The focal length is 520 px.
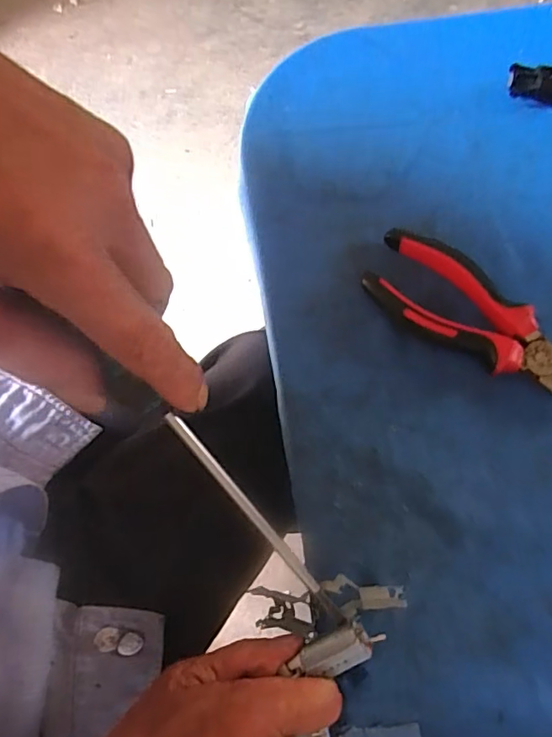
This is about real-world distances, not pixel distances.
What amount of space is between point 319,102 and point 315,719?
37.0 centimetres

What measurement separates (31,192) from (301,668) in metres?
0.239

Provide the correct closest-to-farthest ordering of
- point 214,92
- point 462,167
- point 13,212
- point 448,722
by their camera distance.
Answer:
1. point 13,212
2. point 448,722
3. point 462,167
4. point 214,92

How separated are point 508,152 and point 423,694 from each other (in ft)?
1.102

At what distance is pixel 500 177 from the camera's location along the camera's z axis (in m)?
0.339

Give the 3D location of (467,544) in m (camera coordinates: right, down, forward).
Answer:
(0.108, 0.099, 0.278)

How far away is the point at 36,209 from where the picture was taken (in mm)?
155

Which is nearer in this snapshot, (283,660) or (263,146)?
(283,660)

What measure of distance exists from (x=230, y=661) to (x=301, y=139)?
12.54 inches

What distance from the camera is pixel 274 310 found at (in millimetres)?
329

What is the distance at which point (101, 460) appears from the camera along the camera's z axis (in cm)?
39.0

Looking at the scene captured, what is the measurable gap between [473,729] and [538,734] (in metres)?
0.034

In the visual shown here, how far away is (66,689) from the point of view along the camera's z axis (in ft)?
1.051

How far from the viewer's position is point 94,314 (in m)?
0.167

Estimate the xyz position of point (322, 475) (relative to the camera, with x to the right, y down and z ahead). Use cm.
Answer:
(2.9, 6.2, 29.9)

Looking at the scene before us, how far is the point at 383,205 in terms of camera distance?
339 millimetres

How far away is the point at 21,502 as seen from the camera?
14.47 inches

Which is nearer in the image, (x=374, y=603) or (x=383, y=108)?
(x=374, y=603)

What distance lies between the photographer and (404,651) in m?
0.266

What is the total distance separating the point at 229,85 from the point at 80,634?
3.609 feet

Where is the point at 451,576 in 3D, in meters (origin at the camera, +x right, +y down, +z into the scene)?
(0.098, 0.115, 0.274)

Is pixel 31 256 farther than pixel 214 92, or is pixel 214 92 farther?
pixel 214 92

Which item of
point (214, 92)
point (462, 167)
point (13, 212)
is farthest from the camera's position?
point (214, 92)
